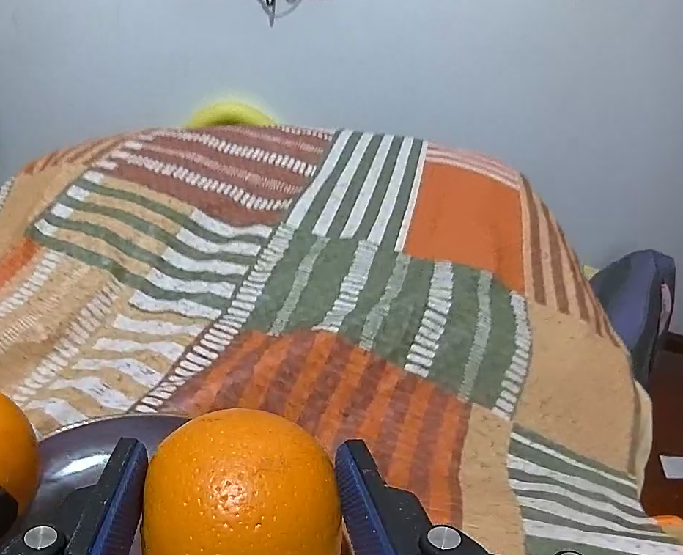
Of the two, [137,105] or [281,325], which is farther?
[137,105]

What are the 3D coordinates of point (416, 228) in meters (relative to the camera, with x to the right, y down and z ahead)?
(0.068, -0.045, 0.404)

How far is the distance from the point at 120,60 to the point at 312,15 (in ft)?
1.740

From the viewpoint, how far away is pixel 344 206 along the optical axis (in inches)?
16.51

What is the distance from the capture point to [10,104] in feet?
3.546

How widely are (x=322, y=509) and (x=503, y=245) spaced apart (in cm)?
35.7

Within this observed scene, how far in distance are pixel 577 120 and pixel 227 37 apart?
0.938 m

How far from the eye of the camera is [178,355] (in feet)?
0.869

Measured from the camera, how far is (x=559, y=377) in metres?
0.303

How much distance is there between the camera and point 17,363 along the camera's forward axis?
0.241 metres

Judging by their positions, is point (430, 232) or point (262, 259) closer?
point (262, 259)

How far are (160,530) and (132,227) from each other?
0.308m

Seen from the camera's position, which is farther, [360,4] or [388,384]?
[360,4]

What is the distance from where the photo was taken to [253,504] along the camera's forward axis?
88 mm

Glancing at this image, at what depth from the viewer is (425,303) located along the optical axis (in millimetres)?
310

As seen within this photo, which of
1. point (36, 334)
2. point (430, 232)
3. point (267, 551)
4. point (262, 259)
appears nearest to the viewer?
point (267, 551)

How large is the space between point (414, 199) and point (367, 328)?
0.647 feet

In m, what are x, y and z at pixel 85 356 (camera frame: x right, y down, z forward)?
(-0.172, 0.051, 0.268)

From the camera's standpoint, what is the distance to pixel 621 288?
1.087m

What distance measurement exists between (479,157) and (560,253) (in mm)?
174

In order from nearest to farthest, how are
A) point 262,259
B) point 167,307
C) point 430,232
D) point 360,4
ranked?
point 167,307 < point 262,259 < point 430,232 < point 360,4

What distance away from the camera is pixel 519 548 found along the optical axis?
17.9 cm

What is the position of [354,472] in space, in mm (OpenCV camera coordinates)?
(4, 45, 99)
